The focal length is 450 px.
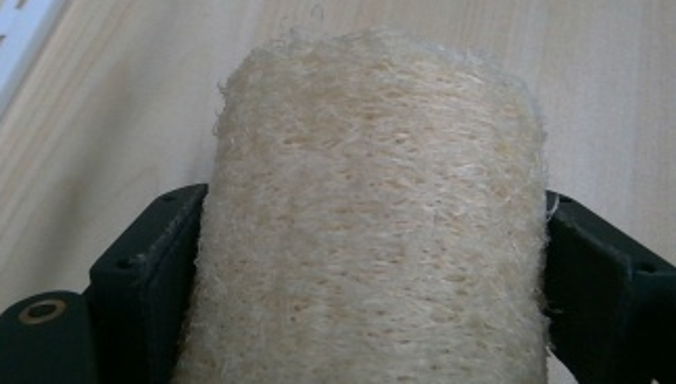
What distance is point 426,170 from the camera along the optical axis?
0.07m

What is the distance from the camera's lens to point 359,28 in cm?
14.2

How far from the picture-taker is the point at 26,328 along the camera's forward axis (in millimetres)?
59

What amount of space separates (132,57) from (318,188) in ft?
0.33

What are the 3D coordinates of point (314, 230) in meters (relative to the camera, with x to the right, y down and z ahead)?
(-0.003, 0.005, 0.065)

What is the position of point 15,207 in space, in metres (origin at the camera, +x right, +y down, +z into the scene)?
(-0.088, 0.004, 0.119)

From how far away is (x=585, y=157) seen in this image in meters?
0.13

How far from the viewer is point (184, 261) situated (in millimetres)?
76

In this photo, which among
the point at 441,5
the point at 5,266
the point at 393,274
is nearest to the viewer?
the point at 393,274

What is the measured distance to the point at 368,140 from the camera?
67 millimetres

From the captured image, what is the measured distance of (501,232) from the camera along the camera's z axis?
2.74 inches

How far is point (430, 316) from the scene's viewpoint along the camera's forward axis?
0.201 feet

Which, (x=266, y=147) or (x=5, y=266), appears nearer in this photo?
(x=266, y=147)

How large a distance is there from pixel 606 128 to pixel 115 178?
5.56 inches

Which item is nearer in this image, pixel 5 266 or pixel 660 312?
pixel 660 312

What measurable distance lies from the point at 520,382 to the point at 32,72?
0.15 m

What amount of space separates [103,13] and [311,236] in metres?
0.12

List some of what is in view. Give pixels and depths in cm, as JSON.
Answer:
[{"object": "loofah sponge", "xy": [372, 249], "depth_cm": 6.3}]
